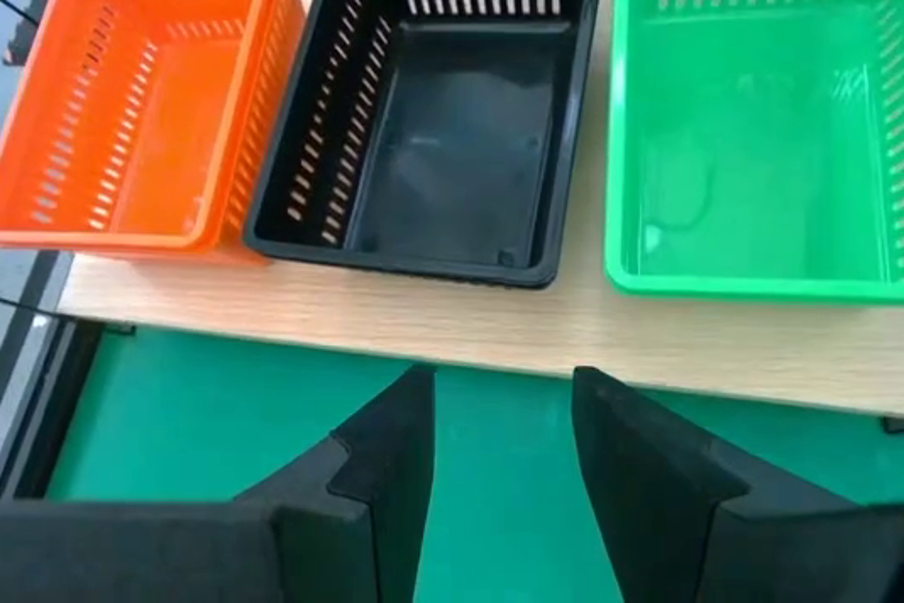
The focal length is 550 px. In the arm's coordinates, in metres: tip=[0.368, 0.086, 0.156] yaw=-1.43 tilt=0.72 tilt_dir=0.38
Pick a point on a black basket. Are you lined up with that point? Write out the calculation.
Black basket: at (413, 182)
Where the gripper would land, going straight down: (547, 458)
Gap right in the image ≈ -0.051 m
Gap up in the image ≈ 0.121 m
Image right, in the arm's axes = (cos(yaw), sin(yaw)) = (cos(-1.43), sin(-1.43)) = (0.140, -0.990)
Image up, in the arm's axes = (-sin(yaw), cos(yaw)) = (0.990, 0.140)
Move = gap right × image right + gap up × image up = -0.051 × (0.140, -0.990) + 0.121 × (0.990, 0.140) = (0.113, 0.067) m
New position = tip + move = (0.368, 0.086) + (0.113, 0.067) = (0.481, 0.153) m
Length of the move = √(0.113² + 0.067²) = 0.131 m
Lined up (within 0.02 m)? 0.131 ≥ 0.02, so no
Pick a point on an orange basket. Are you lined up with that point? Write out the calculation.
Orange basket: at (121, 180)
Where the gripper would land, going straight down: (547, 458)
Gap right in the image ≈ -0.208 m
Gap up in the image ≈ 0.139 m
Image right, in the arm's axes = (cos(yaw), sin(yaw)) = (cos(-1.43), sin(-1.43)) = (0.140, -0.990)
Image up, in the arm's axes = (-sin(yaw), cos(yaw)) = (0.990, 0.140)
Move = gap right × image right + gap up × image up = -0.208 × (0.140, -0.990) + 0.139 × (0.990, 0.140) = (0.108, 0.225) m
New position = tip + move = (0.368, 0.086) + (0.108, 0.225) = (0.476, 0.311) m
Length of the move = √(0.108² + 0.225²) = 0.250 m
Lined up (within 0.02 m)? 0.250 ≥ 0.02, so no
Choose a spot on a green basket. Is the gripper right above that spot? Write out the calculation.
Green basket: at (801, 182)
Where the gripper would land, going straight down: (547, 458)
Gap right in the image ≈ 0.108 m
Gap up in the image ≈ 0.098 m
Image right, in the arm's axes = (cos(yaw), sin(yaw)) = (cos(-1.43), sin(-1.43)) = (0.140, -0.990)
Image up, in the arm's axes = (-sin(yaw), cos(yaw)) = (0.990, 0.140)
Move = gap right × image right + gap up × image up = 0.108 × (0.140, -0.990) + 0.098 × (0.990, 0.140) = (0.112, -0.093) m
New position = tip + move = (0.368, 0.086) + (0.112, -0.093) = (0.480, -0.007) m
Length of the move = √(0.112² + (-0.093)²) = 0.146 m
Lined up (within 0.02 m)? 0.146 ≥ 0.02, so no
